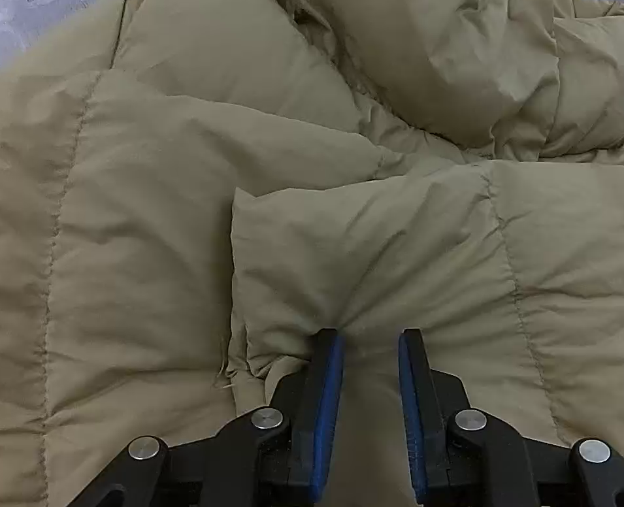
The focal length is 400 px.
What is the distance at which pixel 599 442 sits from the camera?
0.06 m

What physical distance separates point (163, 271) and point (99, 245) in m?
0.02

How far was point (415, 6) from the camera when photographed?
0.416 ft

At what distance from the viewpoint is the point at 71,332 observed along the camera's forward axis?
8.3 cm

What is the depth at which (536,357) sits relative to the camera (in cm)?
10.6

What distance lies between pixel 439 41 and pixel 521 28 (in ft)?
0.18

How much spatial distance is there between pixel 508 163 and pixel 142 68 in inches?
5.24

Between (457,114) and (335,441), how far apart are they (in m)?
0.13

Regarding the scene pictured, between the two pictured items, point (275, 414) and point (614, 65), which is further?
point (614, 65)

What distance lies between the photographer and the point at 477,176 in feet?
0.41

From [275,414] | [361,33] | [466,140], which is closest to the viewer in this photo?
[275,414]

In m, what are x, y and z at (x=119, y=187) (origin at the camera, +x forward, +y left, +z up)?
(0.093, 0.050, 0.016)

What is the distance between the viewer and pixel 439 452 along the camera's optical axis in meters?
0.07

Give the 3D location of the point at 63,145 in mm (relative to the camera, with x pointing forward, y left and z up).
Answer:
(91, 68, 28)

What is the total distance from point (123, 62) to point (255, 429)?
12.0 centimetres

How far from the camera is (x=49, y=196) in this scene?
0.286 feet

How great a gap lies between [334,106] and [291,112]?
17 mm

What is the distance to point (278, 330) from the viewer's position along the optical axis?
0.332ft

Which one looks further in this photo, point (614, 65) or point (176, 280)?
point (614, 65)

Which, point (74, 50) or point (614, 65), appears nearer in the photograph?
point (74, 50)

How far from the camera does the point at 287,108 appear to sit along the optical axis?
13.2cm

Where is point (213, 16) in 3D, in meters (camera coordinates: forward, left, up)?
(0.124, 0.038, 0.084)

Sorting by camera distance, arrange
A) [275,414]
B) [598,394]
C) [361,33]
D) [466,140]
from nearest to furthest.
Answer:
[275,414] < [598,394] < [361,33] < [466,140]
